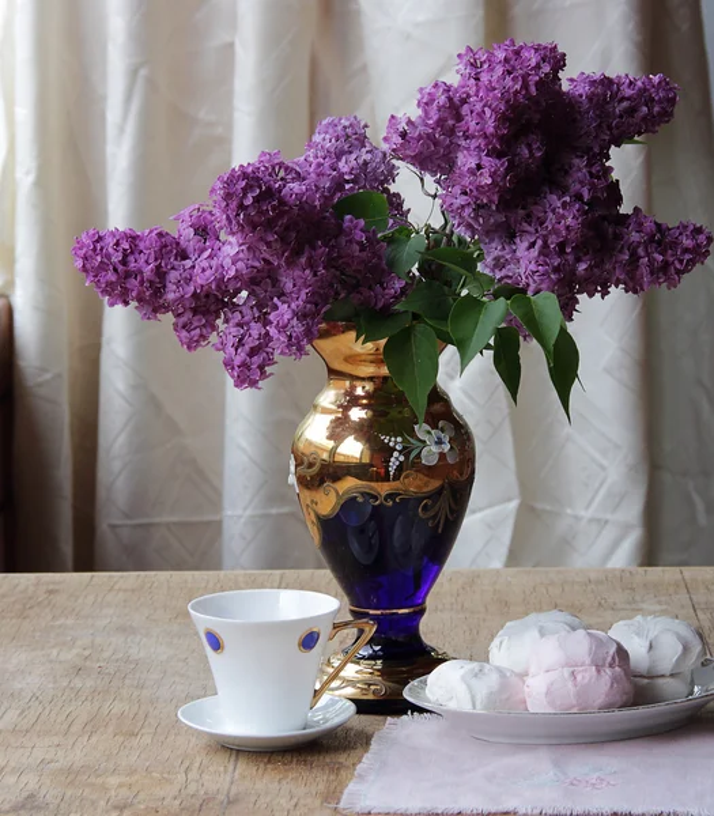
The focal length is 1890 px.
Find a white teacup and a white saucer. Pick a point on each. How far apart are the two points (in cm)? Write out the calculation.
White teacup: at (269, 653), depth: about 122.2 cm
White saucer: at (283, 741), depth: about 122.5 cm
Gap across the image: about 5.8 cm
Depth gap = 122.5 - 122.2 = 0.3 cm
Distance = sqrt(gap across the image^2 + depth gap^2) = sqrt(5.8^2 + 0.3^2) = 5.8 cm
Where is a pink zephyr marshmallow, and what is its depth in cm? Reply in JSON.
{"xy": [578, 673], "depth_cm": 120.3}
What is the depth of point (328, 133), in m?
1.352
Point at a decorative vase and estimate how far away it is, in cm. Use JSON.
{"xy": [381, 507], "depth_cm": 133.9}
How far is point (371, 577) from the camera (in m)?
1.358
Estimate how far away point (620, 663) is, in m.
1.214
